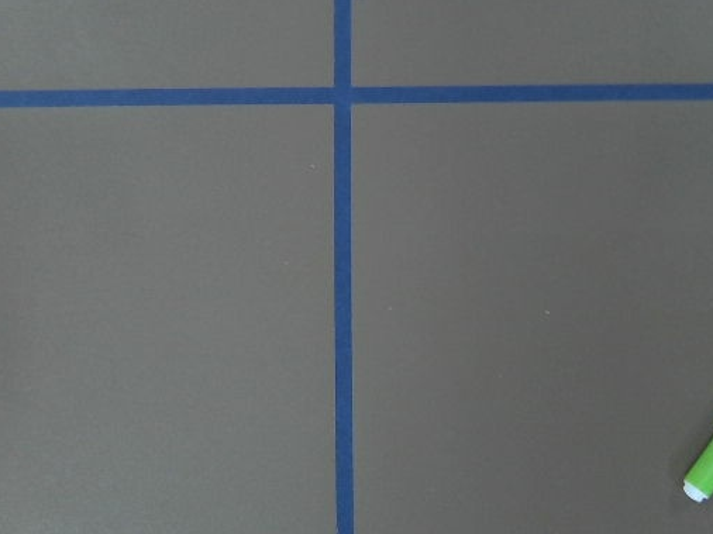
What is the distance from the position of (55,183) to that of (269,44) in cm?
15.0

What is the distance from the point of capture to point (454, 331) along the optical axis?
0.381 meters

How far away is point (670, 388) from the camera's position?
0.374 meters

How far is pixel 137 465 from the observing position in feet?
1.290

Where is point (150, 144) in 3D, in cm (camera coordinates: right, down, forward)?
(-12.1, -7.2, 38.8)

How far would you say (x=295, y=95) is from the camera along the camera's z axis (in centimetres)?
38.3

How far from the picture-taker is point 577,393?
377 millimetres

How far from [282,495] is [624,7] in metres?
0.348

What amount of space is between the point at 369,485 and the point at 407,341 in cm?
8.6

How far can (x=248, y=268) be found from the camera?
387 millimetres

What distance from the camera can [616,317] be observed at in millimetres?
375

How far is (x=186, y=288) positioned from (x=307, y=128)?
11.7cm

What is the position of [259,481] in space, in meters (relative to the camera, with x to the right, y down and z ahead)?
(-0.056, 0.125, 0.389)

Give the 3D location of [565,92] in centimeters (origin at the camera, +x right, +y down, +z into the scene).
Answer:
(12.2, -10.2, 37.4)

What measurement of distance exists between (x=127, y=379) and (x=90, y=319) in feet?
0.136

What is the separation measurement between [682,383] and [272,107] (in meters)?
0.288

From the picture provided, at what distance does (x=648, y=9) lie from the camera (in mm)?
370

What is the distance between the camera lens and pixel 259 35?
1.257 ft
